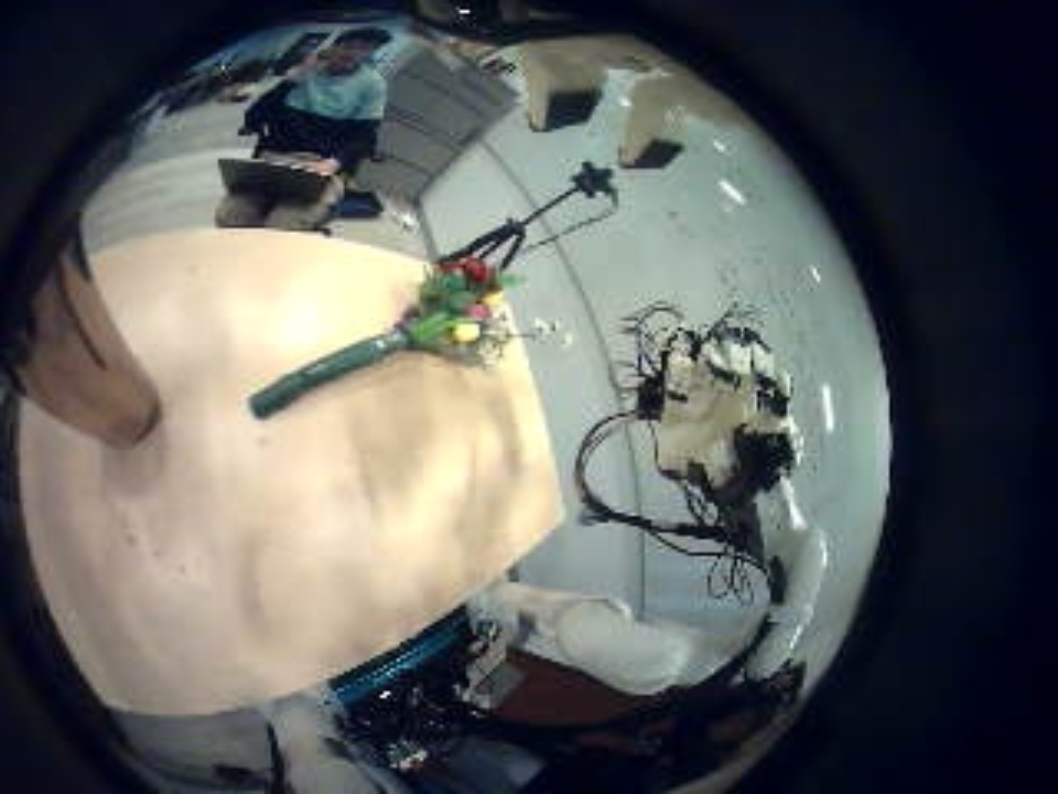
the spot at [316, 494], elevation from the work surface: 0.0 in
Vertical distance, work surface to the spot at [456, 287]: 4.8 in
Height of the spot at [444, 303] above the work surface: 3.8 in
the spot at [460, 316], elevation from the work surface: 4.1 in
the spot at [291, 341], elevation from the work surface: 0.0 in
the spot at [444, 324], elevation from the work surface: 3.4 in
